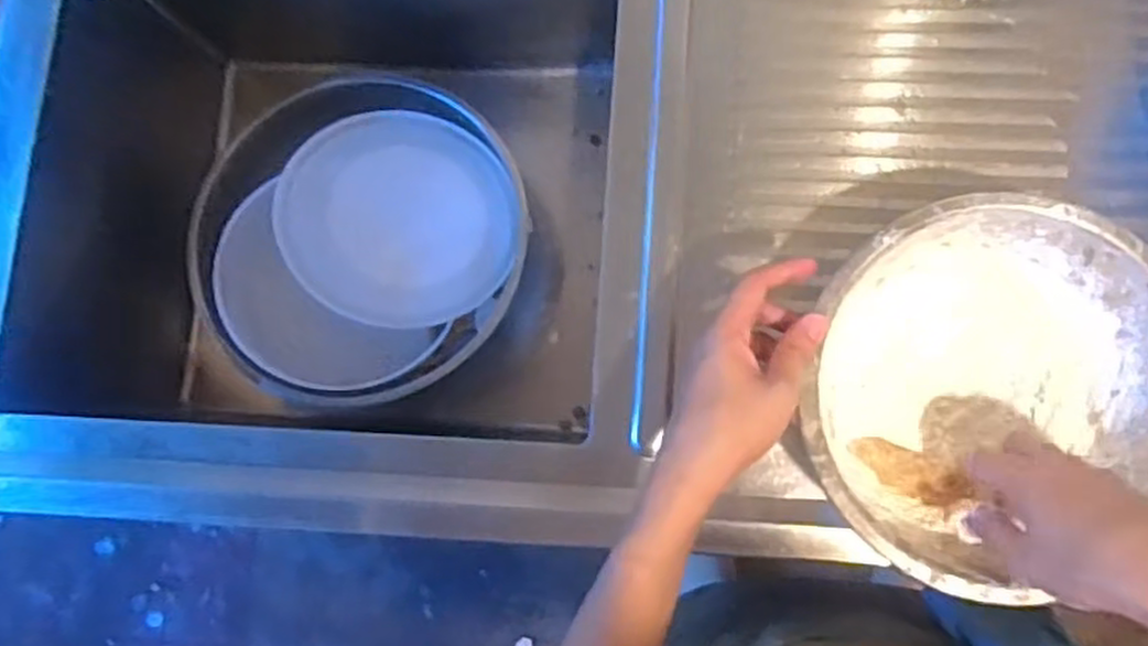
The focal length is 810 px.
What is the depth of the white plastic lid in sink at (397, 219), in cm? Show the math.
Endpoints: (272, 214), (522, 214)
Real size ≈ 22.5 cm
Apparent size = 522 − 272 = 250 px
Distance from the camera = focal length × real size / apparent size = 810 × 22.5 / 250 = 72.9 cm
